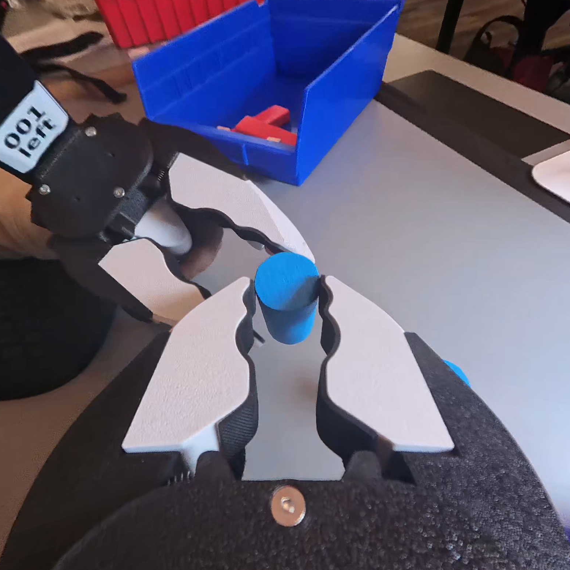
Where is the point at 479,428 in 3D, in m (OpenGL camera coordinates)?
(0.043, -0.032, -0.063)

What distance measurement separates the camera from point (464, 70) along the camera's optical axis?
19.46 inches

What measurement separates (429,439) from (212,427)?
0.156 ft

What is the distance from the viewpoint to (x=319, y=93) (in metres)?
0.28

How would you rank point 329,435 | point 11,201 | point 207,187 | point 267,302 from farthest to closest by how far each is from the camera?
point 11,201, point 207,187, point 267,302, point 329,435

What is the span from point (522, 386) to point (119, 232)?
0.891 ft

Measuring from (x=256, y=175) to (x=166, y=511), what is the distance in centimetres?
36.3

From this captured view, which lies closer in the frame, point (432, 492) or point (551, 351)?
point (432, 492)

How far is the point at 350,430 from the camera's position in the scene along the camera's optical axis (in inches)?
2.59

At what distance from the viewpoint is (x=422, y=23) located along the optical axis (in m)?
2.91

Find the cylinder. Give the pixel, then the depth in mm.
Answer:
[285, 290], 128 mm

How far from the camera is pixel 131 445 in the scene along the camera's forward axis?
0.202 feet

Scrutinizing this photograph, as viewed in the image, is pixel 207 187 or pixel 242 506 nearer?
pixel 242 506

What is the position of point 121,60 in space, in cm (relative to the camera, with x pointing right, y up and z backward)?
(-30.1, 40.9, -56.8)

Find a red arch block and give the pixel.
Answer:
(264, 125)

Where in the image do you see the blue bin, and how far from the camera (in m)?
(340, 100), 0.338 m

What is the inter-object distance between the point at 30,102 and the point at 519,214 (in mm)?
378

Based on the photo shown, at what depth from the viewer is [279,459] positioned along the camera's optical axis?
7.11 inches

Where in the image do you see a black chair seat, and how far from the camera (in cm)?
[13, 328], 23.4 cm

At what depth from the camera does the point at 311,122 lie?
292 mm

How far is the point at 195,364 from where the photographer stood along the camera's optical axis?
81 millimetres
